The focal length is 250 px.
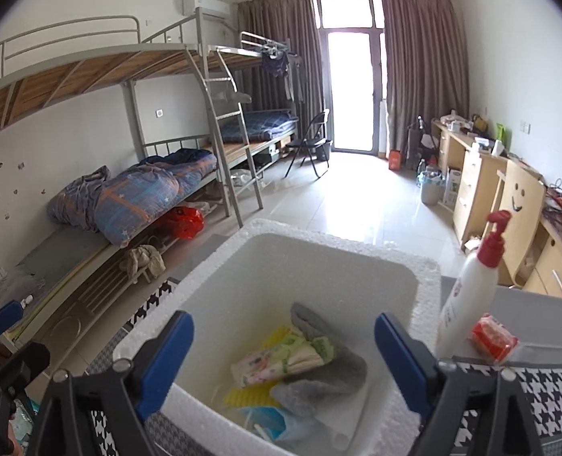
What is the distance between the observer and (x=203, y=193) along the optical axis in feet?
7.860

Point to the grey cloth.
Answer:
(323,375)

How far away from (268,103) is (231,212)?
2244mm

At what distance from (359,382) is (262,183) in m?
2.689

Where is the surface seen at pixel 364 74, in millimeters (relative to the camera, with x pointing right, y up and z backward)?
(1182, 2241, -2915)

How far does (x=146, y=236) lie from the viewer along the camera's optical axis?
1661 millimetres

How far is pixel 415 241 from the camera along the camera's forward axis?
170.1 centimetres

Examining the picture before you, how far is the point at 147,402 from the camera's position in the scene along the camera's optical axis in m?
0.057

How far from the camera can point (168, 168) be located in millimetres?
1587

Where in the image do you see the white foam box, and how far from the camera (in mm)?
[404, 271], 163 mm

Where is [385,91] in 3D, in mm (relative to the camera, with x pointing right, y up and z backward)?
(1472, 1979, -2903)

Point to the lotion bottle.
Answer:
[468, 295]

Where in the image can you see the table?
[557,327]

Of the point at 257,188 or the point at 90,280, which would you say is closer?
the point at 90,280

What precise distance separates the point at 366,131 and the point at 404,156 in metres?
0.733

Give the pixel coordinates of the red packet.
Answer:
[494,338]

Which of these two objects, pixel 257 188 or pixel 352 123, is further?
pixel 352 123

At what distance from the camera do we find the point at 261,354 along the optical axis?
20.2 cm

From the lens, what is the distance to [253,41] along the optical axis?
2.094 m

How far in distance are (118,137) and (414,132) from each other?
127.58 inches

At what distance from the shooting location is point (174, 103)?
2.438 metres

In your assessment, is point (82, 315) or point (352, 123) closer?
point (82, 315)
